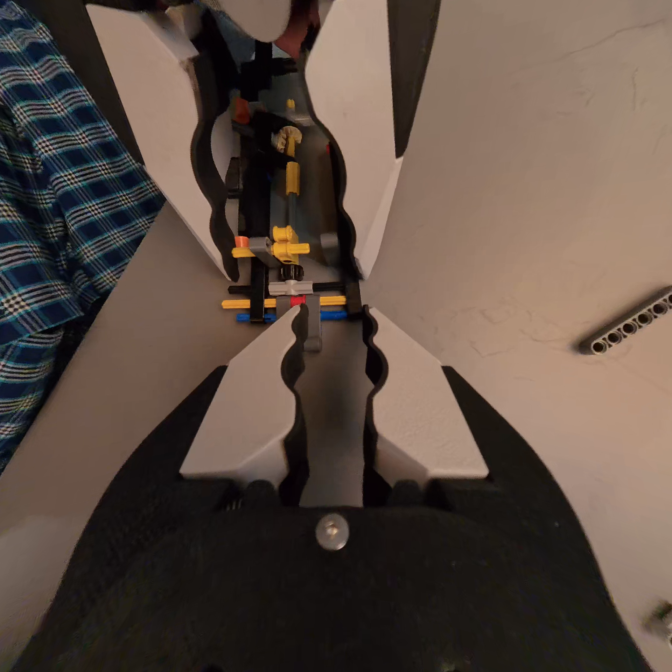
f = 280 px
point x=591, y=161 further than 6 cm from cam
yes
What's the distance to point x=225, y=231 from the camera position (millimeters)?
about 136 mm
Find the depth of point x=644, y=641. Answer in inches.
about 5.1 in
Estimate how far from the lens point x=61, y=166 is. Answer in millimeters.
about 184 mm
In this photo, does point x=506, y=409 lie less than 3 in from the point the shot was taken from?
no
